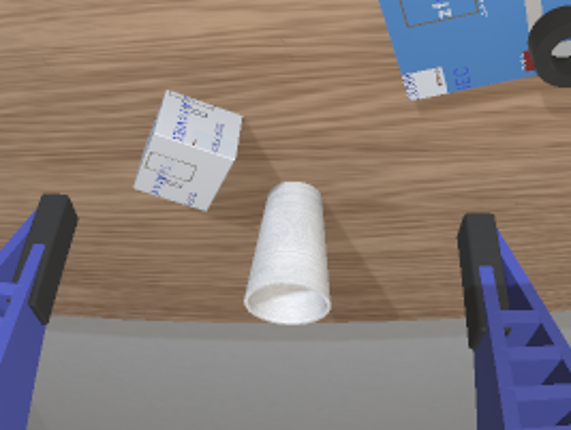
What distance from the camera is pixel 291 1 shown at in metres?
0.400

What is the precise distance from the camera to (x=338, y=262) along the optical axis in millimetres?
638

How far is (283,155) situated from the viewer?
51.8 cm

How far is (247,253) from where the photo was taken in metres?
0.636

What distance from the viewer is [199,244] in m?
0.630

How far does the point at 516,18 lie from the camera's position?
37.5 cm

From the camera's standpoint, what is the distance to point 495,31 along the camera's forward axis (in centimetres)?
38.5

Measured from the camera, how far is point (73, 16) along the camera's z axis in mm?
420

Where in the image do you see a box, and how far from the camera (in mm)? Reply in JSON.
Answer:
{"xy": [189, 150], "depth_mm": 454}

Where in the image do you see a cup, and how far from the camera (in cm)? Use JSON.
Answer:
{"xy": [289, 259], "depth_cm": 48.7}
